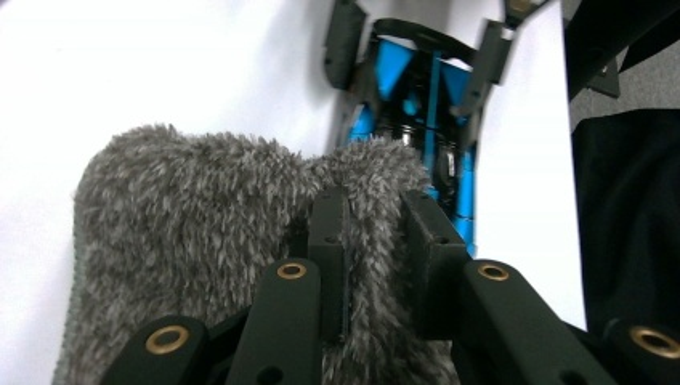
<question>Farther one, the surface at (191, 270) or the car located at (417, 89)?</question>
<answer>The car located at (417, 89)</answer>
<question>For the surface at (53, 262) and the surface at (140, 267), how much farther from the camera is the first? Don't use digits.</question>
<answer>Four centimetres</answer>
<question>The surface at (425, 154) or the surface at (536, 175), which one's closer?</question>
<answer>The surface at (425, 154)</answer>
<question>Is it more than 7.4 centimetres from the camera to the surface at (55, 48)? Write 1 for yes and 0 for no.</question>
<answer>1</answer>
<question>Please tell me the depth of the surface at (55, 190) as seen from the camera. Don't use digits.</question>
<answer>Fourteen centimetres</answer>
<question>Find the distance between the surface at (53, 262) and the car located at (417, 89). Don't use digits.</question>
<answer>Seventeen centimetres</answer>
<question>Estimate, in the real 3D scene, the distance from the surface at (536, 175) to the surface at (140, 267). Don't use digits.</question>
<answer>Twenty centimetres</answer>
